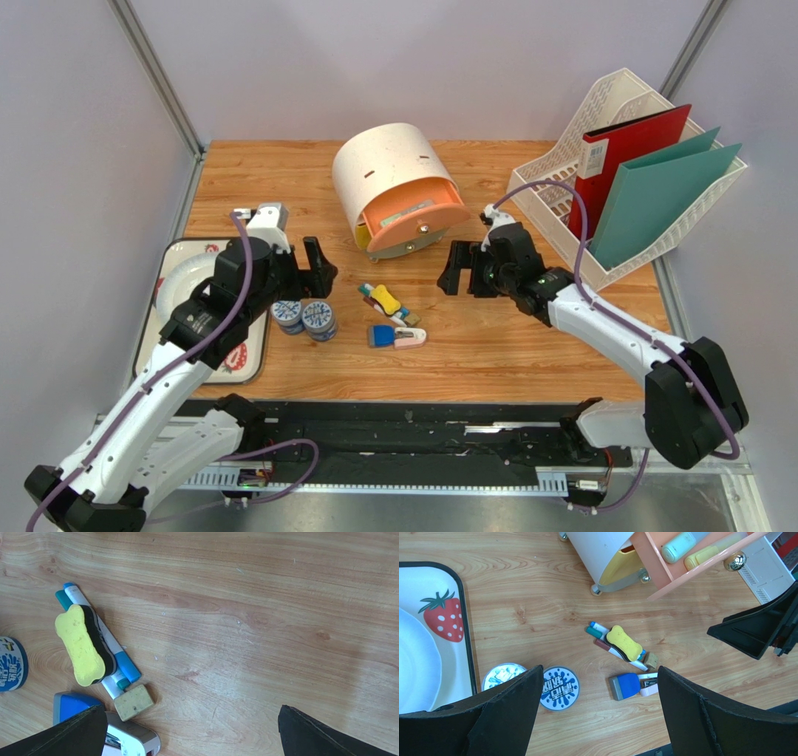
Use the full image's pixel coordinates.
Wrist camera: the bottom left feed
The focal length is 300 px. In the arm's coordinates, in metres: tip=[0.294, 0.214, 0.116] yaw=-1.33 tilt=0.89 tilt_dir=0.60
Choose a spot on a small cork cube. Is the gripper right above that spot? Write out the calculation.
Small cork cube: at (134, 702)
Where the gripper would land: (243, 692)
Error right in the image ≈ -0.093 m
Error up in the image ≈ -0.011 m
Image right, in the arm's axes = (cos(yaw), sin(yaw)) = (cos(-1.33), sin(-1.33)) = (0.238, -0.971)
Image up, in the arm's axes = (-sin(yaw), cos(yaw)) = (0.971, 0.238)
Move = error right × image right + error up × image up = -0.093 × (0.238, -0.971) + (-0.011) × (0.971, 0.238) = (-0.033, 0.088) m
Target = tip + move = (0.294, 0.214) + (-0.033, 0.088) = (0.261, 0.302) m
Length of the move = √((-0.033)² + 0.088²) = 0.094 m
Lined up (within 0.02 m)? 0.094 ≥ 0.02, so no
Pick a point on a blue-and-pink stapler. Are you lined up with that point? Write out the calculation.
Blue-and-pink stapler: at (129, 746)
Where the gripper would land: (243, 692)
Error right in the image ≈ -0.093 m
Error up in the image ≈ -0.049 m
Image right, in the arm's axes = (cos(yaw), sin(yaw)) = (cos(-1.33), sin(-1.33)) = (0.238, -0.971)
Image up, in the arm's axes = (-sin(yaw), cos(yaw)) = (0.971, 0.238)
Move = error right × image right + error up × image up = -0.093 × (0.238, -0.971) + (-0.049) × (0.971, 0.238) = (-0.070, 0.079) m
Target = tip + move = (0.294, 0.214) + (-0.070, 0.079) = (0.224, 0.293) m
Length of the move = √((-0.070)² + 0.079²) = 0.106 m
Lined up (within 0.02 m)? 0.106 ≥ 0.02, so no
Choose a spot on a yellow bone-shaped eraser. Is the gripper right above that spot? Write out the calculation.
Yellow bone-shaped eraser: at (83, 646)
Where the gripper would land: (243, 692)
Error right in the image ≈ -0.137 m
Error up in the image ≈ 0.040 m
Image right, in the arm's axes = (cos(yaw), sin(yaw)) = (cos(-1.33), sin(-1.33)) = (0.238, -0.971)
Image up, in the arm's axes = (-sin(yaw), cos(yaw)) = (0.971, 0.238)
Move = error right × image right + error up × image up = -0.137 × (0.238, -0.971) + 0.040 × (0.971, 0.238) = (0.006, 0.143) m
Target = tip + move = (0.294, 0.214) + (0.006, 0.143) = (0.300, 0.357) m
Length of the move = √(0.006² + 0.143²) = 0.143 m
Lined up (within 0.02 m)? 0.143 ≥ 0.02, so no
